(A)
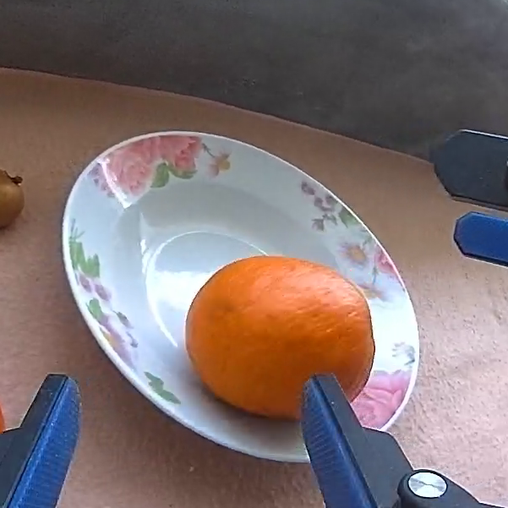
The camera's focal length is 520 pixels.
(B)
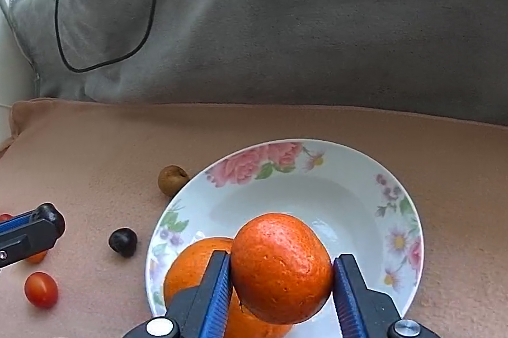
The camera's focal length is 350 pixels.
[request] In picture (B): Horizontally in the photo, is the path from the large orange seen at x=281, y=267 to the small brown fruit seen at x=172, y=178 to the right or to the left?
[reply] Left
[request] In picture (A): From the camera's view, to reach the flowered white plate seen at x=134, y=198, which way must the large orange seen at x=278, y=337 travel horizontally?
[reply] Left
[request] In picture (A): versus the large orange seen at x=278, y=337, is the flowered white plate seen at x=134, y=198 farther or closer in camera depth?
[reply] Farther
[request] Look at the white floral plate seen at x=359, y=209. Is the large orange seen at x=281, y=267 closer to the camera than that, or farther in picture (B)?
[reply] Closer
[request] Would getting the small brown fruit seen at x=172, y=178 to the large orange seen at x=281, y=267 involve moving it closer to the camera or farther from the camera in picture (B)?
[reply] Closer
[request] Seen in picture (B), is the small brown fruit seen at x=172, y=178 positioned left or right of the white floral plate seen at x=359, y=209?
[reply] Left
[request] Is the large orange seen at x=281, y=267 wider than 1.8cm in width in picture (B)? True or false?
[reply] True
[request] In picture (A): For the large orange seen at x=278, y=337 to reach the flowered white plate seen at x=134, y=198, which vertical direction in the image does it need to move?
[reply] Up
